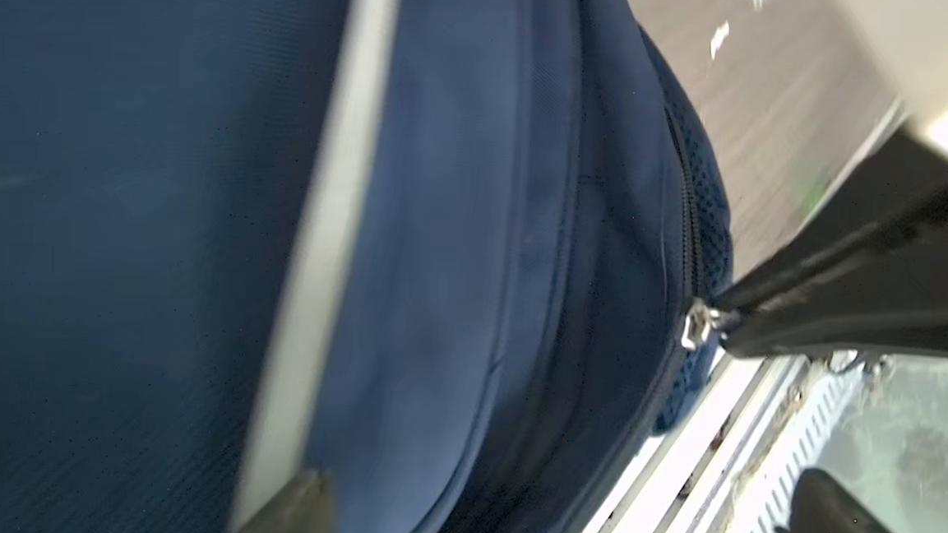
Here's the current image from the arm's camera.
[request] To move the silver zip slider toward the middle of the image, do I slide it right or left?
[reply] Left.
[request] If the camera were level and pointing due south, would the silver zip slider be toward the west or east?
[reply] West.
